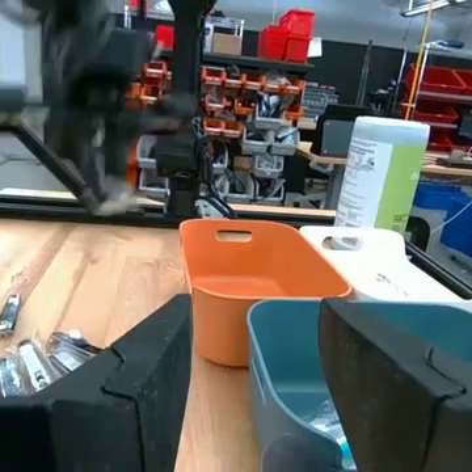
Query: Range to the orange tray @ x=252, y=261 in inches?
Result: 21.5
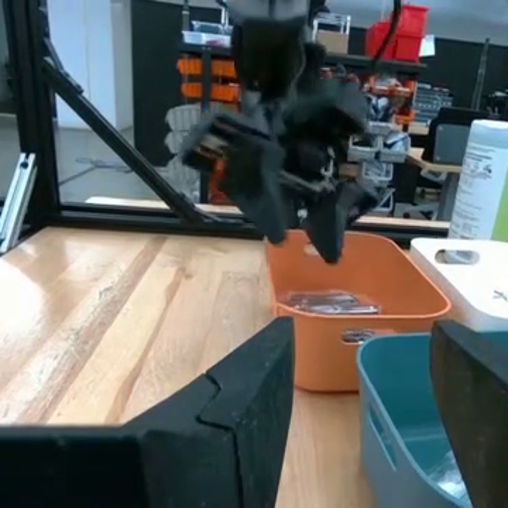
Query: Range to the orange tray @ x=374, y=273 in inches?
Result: 21.4
